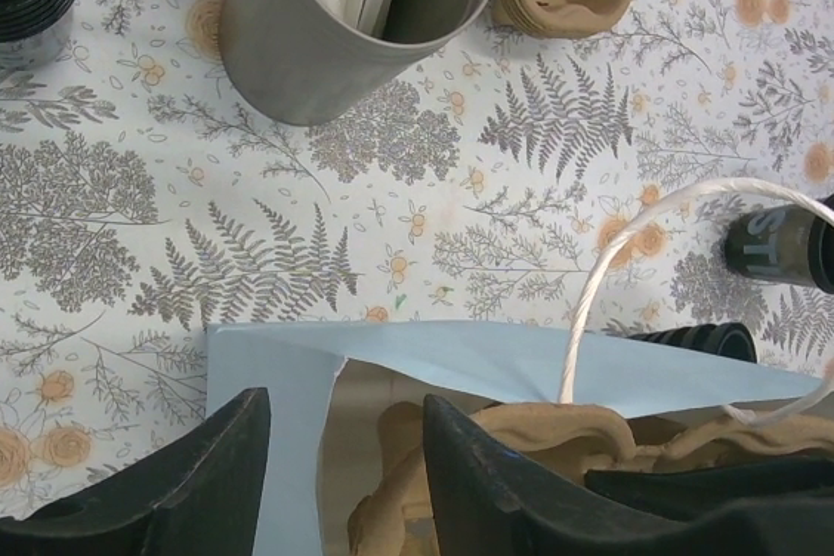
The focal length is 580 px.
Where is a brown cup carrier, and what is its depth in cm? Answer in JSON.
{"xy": [549, 6], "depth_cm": 40.0}
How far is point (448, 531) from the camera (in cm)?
11.2
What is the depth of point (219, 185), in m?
0.382
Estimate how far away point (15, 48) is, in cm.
26.8
